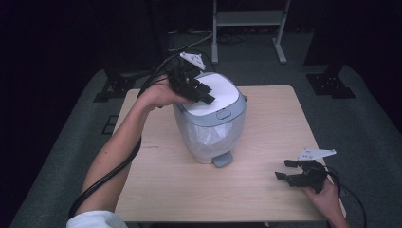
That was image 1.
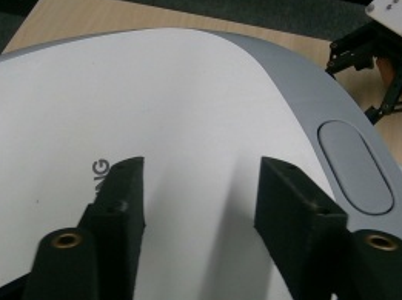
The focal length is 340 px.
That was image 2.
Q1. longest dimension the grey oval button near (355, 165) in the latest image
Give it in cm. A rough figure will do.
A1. 4 centimetres.

